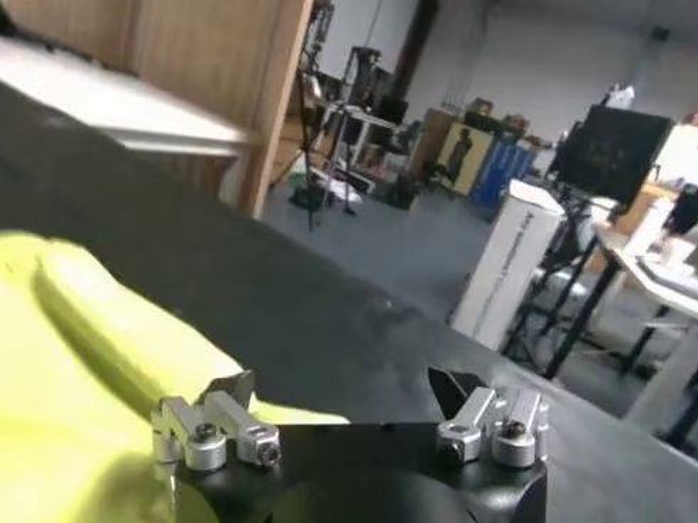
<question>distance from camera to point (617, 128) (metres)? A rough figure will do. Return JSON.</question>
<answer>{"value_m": 1.9}</answer>
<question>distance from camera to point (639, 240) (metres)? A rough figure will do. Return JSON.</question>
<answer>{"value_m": 1.6}</answer>
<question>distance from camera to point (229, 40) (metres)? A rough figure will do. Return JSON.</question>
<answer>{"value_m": 1.5}</answer>
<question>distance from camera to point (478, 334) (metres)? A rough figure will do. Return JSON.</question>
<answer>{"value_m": 1.1}</answer>
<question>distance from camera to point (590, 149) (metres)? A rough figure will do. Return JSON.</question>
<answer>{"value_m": 2.0}</answer>
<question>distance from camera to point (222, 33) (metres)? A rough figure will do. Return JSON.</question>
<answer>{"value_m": 1.5}</answer>
